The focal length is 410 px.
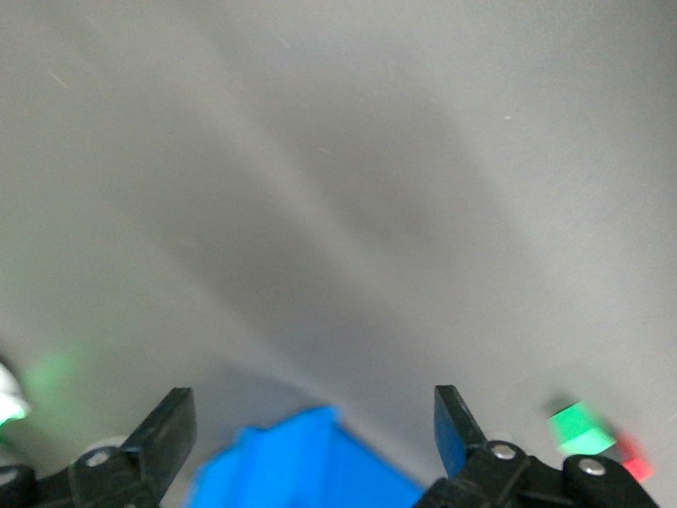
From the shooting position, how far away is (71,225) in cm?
38.9

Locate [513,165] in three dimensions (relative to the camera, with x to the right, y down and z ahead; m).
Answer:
(0.129, -0.070, 0.306)

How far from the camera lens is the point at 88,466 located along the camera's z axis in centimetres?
10.2

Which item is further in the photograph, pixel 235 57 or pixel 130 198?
pixel 130 198

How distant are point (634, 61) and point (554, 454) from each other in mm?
427

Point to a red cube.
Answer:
(638,468)

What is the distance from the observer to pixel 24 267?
426 millimetres

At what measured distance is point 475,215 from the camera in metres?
0.331

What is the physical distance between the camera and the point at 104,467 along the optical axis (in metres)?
0.102

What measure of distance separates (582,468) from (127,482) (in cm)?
10.6

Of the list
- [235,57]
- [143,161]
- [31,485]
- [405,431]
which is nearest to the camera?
[31,485]

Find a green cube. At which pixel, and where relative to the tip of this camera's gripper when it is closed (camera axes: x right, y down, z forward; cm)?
(580, 424), offset (25.6, 10.9, 25.4)

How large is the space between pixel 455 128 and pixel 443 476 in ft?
1.486

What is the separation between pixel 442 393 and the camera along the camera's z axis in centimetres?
14.1

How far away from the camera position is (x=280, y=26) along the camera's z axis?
0.902 feet

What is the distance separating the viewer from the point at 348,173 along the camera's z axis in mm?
326

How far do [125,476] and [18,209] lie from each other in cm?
39.8

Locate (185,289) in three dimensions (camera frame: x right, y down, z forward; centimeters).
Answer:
(-15.8, 3.1, 41.5)

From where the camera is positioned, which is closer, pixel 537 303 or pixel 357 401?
pixel 537 303
